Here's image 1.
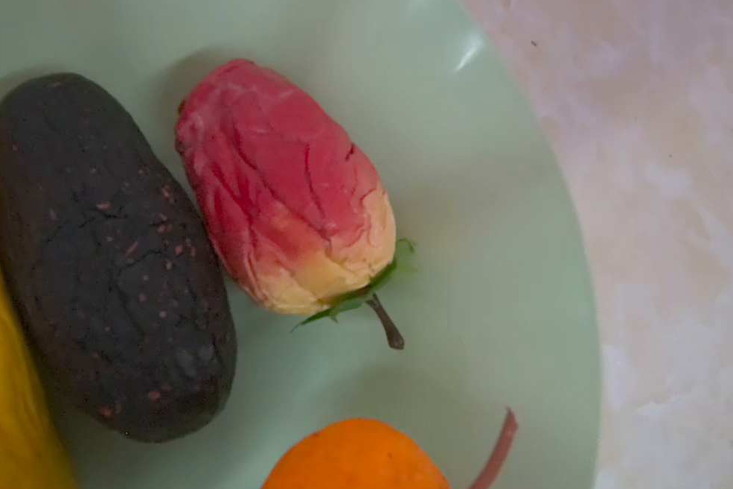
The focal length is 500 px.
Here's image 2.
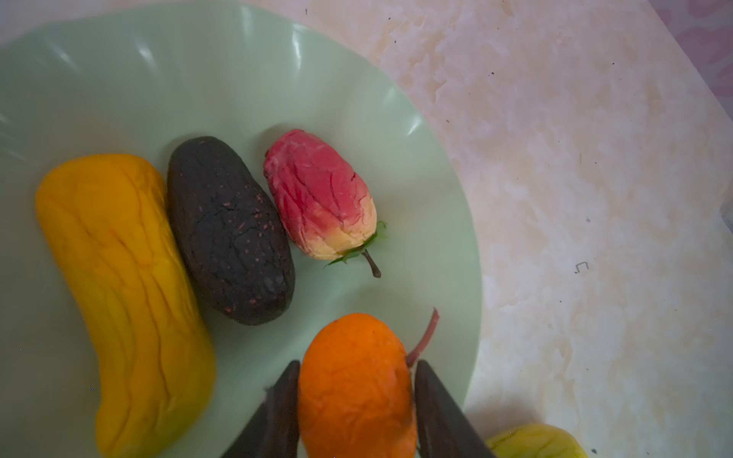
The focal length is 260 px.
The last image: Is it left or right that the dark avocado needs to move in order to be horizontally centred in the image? right
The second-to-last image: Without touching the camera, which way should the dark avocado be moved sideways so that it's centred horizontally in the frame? right
